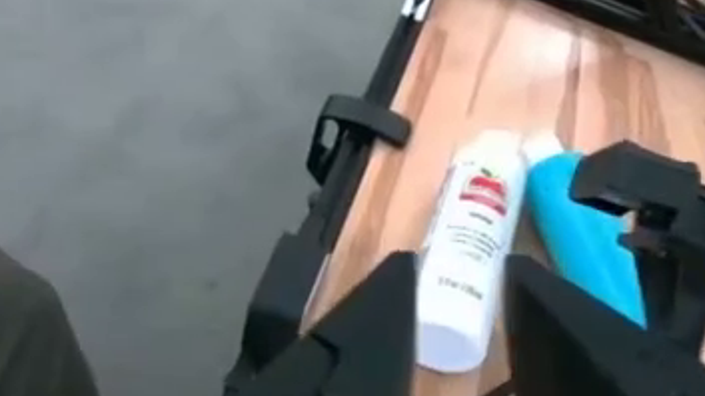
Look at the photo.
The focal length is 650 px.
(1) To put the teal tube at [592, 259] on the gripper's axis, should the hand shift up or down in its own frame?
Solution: Down
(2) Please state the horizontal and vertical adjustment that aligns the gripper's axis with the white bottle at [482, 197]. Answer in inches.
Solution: 1.4 inches to the right, 3.5 inches down
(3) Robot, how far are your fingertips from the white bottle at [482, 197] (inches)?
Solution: 10.5 inches
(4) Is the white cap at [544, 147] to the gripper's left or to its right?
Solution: Right
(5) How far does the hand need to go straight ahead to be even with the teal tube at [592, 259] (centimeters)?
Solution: 24.0 centimeters
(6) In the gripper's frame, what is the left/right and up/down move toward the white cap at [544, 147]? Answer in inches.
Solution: 3.4 inches to the right, 3.3 inches down
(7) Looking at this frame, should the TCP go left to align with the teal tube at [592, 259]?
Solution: No
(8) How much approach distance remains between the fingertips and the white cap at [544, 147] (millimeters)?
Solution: 316 millimeters
